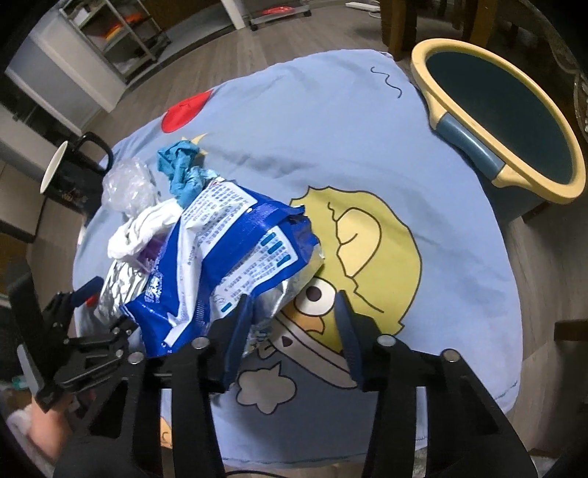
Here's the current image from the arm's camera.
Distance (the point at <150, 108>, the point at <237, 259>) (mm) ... 1149
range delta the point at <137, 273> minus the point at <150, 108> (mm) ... -594
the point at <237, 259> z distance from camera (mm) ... 124
